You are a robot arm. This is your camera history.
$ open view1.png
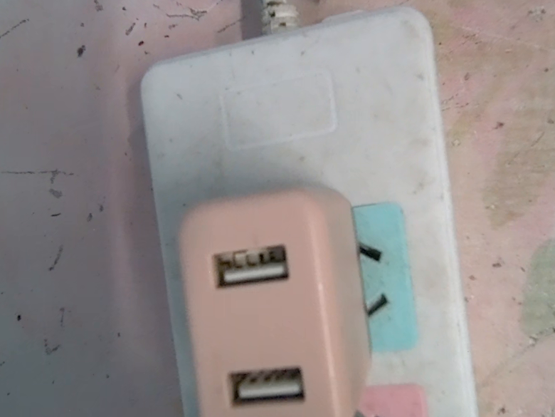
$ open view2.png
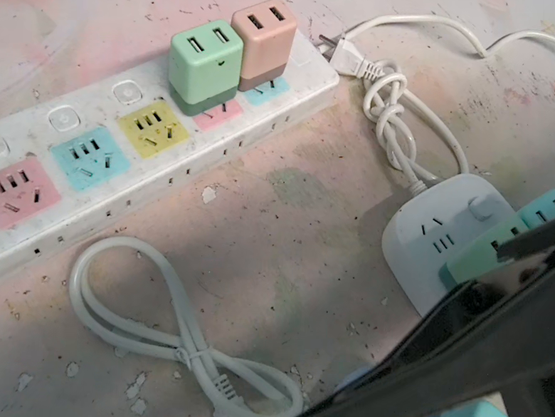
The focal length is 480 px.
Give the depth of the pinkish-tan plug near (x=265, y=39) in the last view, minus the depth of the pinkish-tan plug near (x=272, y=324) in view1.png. 0.228 meters
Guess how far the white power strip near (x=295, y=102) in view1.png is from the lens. 0.119 meters
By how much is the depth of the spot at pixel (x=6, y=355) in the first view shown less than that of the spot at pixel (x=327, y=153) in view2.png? 0.181 meters
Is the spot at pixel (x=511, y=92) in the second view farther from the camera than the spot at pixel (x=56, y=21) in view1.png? yes
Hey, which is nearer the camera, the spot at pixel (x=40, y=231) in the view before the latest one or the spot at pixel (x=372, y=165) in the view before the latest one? the spot at pixel (x=372, y=165) in the view before the latest one
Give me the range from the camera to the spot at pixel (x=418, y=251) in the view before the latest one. 0.114 meters
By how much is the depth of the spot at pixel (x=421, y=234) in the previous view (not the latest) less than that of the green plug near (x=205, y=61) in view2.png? 0.176 meters
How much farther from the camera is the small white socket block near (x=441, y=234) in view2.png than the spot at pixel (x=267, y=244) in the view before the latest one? 0.241 meters
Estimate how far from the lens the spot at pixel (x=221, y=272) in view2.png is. 0.308 meters
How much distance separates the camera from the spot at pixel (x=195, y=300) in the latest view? 0.297 meters
